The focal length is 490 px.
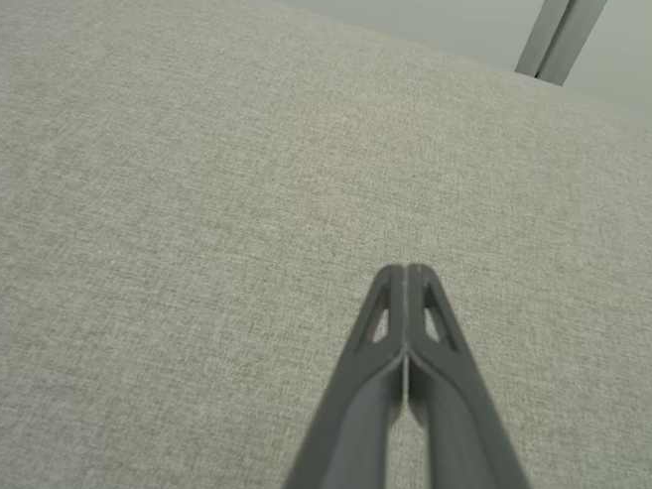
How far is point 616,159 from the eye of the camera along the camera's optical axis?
0.292m

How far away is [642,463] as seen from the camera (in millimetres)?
155

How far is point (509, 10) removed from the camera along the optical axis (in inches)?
24.15

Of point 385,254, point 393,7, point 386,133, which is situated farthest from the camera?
point 393,7

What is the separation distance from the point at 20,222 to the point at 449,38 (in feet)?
1.984

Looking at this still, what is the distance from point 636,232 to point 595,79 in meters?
0.523

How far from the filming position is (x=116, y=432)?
0.482 ft

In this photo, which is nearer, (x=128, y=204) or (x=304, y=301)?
(x=304, y=301)

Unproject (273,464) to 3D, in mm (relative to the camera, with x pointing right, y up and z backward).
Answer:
(-15, -65, -145)

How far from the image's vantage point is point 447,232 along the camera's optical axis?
218 mm

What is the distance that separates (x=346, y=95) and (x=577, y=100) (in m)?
0.200

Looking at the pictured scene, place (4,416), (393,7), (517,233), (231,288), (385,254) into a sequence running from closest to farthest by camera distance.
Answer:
(4,416), (231,288), (385,254), (517,233), (393,7)

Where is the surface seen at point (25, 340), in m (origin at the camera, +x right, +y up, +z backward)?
(-0.093, -0.030, -0.162)

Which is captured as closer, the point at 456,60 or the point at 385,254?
the point at 385,254

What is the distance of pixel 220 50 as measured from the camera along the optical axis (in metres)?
0.307

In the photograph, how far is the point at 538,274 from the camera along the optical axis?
0.208 m

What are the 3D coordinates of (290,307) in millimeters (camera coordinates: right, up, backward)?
(-12, -23, -181)

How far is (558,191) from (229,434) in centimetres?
20.7

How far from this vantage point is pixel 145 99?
256 mm

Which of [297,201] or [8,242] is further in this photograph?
[297,201]

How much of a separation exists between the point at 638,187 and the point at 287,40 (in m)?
0.246

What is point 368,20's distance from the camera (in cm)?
65.3

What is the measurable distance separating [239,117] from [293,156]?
0.039m
